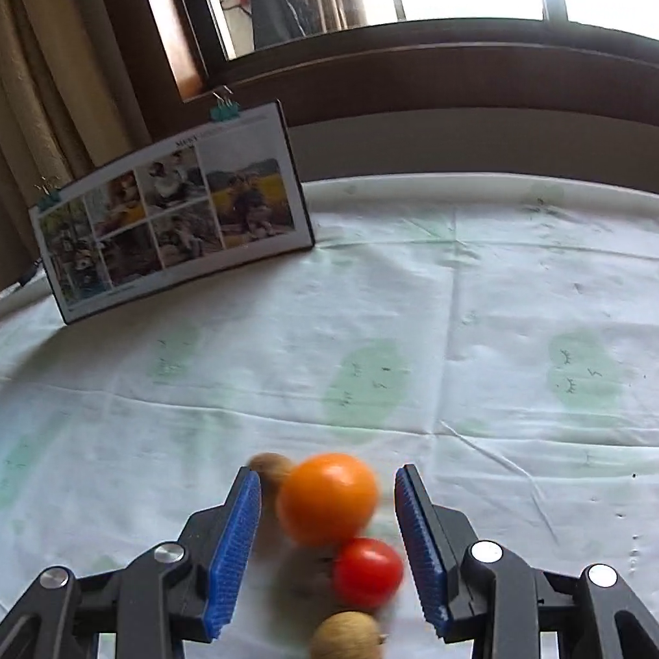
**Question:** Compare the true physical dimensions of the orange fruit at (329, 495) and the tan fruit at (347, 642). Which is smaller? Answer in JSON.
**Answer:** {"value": "tan fruit"}

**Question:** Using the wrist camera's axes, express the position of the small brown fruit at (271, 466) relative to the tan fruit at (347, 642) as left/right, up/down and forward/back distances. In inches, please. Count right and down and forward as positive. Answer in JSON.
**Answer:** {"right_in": -1.2, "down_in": -1.9, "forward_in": 2.3}

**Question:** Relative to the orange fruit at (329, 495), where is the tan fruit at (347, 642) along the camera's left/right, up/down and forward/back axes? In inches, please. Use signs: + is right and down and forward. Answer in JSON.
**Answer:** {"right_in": 0.2, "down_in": 1.7, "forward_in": -1.2}

